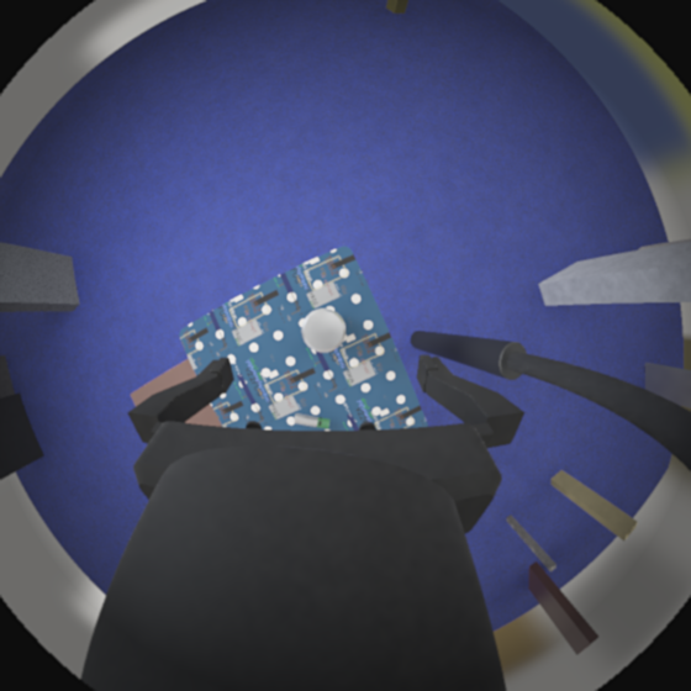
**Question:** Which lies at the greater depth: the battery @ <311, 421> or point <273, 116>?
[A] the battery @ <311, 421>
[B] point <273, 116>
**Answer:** [B] point <273, 116>

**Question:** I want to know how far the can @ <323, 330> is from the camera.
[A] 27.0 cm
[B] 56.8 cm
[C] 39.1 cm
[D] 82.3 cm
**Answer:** [C] 39.1 cm

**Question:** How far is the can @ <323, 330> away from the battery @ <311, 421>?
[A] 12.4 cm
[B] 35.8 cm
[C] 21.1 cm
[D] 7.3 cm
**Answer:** [C] 21.1 cm

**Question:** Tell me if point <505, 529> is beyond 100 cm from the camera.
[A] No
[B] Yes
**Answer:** [B] Yes

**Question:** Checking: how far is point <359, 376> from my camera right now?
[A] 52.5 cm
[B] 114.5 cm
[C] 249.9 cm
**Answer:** [A] 52.5 cm

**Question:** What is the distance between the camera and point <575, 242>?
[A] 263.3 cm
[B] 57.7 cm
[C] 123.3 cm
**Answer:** [C] 123.3 cm

